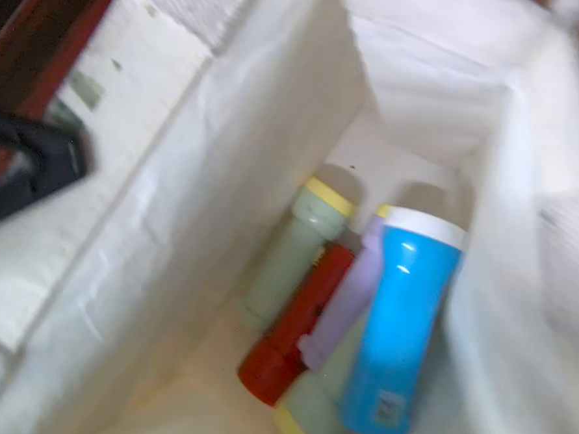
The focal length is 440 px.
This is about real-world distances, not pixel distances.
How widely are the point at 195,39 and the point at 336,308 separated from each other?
0.654 feet

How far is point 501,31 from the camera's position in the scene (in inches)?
4.70

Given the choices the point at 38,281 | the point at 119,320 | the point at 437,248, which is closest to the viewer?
the point at 38,281

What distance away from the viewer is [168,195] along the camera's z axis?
0.162m

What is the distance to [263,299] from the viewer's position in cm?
32.1

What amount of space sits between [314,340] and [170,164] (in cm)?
18.2

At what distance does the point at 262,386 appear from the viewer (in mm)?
304

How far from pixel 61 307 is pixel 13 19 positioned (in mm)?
456

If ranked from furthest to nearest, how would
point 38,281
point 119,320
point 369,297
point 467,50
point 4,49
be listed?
point 4,49 → point 369,297 → point 119,320 → point 38,281 → point 467,50

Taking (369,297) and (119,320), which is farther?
(369,297)

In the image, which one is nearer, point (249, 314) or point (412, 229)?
point (412, 229)

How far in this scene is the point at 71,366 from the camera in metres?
0.171

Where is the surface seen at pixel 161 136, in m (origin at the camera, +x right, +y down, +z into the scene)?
(-0.042, -0.025, 0.152)

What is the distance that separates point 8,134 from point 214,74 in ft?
0.207

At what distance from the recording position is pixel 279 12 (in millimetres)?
153

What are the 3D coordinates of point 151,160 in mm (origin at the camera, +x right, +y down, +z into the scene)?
(-46, -18, 153)

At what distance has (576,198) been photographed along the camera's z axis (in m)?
0.107

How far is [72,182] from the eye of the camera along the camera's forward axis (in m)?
0.148

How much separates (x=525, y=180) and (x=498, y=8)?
0.152 ft

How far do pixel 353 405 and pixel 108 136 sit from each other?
0.566 feet

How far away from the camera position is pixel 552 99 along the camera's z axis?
11.3cm

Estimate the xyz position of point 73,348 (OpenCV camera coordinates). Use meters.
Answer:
(-0.077, 0.045, 0.167)

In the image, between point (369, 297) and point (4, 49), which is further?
point (4, 49)
